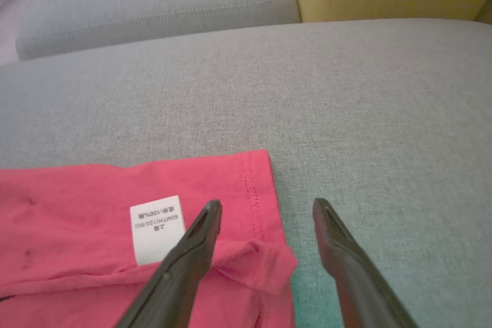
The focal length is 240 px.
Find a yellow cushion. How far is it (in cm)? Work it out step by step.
Position in the image: (385, 7)
Opposite edges: (299, 8), (481, 8)
Span in the image = 481 − 299 = 182 px
Physical span ≈ 27.6 cm
Distance from the camera = focal length × physical span / span in the image = 240 × 27.6 / 182 = 36.4 cm
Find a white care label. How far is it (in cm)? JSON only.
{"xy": [157, 229], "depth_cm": 14.8}
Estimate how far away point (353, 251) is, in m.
0.075
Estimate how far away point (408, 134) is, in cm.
18.6
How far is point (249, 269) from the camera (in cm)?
13.4
